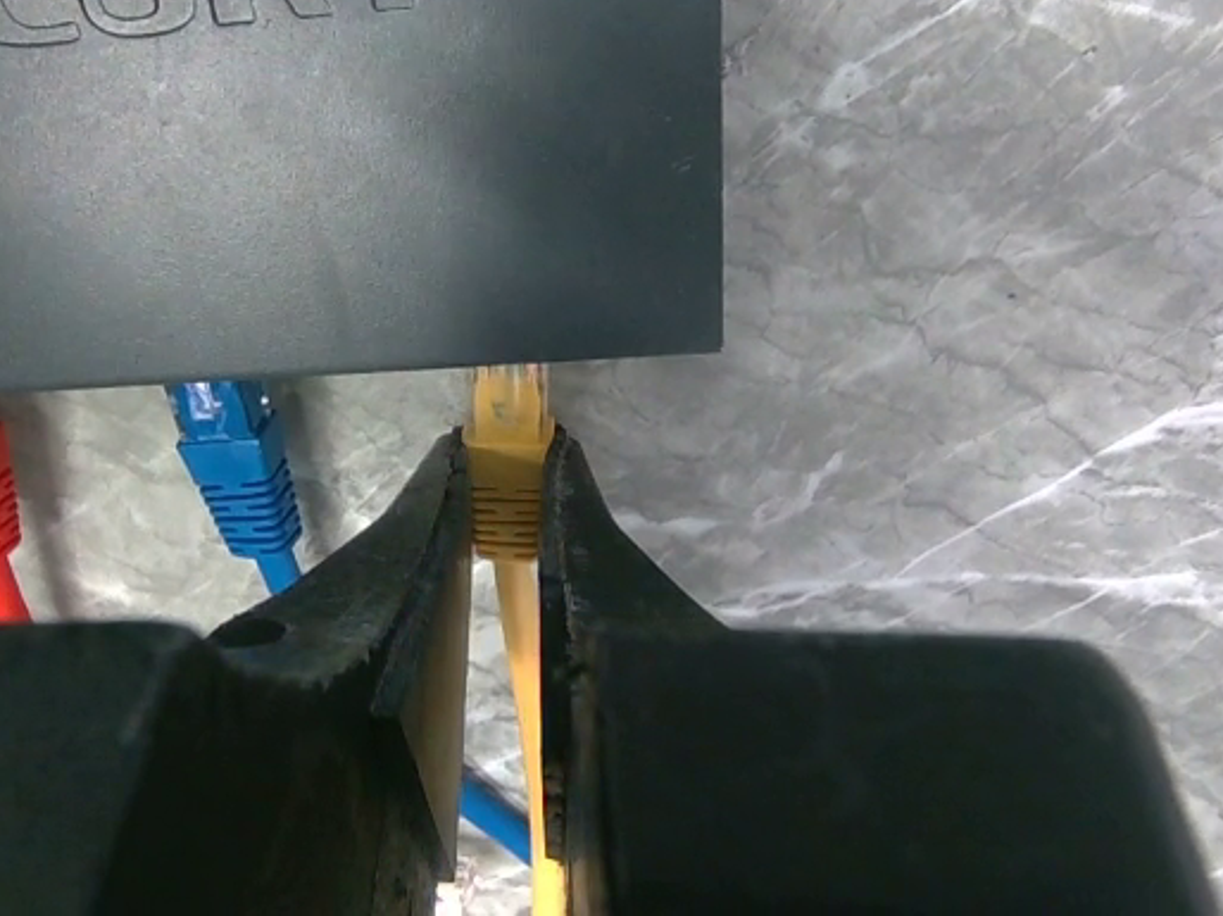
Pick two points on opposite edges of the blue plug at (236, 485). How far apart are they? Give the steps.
Actual size ≈ 1.4 cm
Edge pixels: (199, 494), (290, 473)
Size in pixels = sqrt((290 - 199)^2 + (494 - 473)^2) = 93 px
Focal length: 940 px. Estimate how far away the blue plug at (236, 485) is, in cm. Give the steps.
Distance from the camera = focal length * actual size / size in pixels = 940 * 1.4 / 93 = 14.2 cm
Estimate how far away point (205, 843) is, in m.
0.033
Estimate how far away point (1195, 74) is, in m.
0.126
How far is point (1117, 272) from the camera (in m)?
0.138
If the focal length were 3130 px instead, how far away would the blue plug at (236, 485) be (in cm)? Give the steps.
Distance from the camera = focal length * actual size / size in pixels = 3130 * 1.4 / 93 = 47.1 cm
